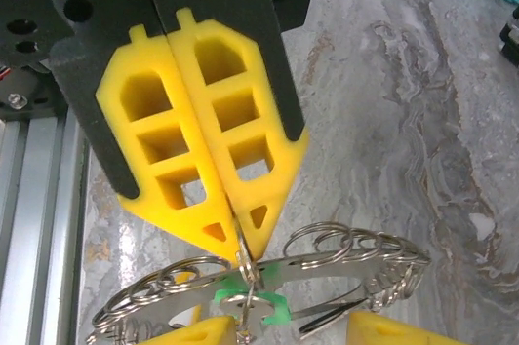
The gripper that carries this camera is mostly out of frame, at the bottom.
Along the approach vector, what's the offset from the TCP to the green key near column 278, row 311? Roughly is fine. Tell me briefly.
22 millimeters ahead.
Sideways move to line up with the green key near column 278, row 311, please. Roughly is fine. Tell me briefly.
I'd say 4 millimeters left.
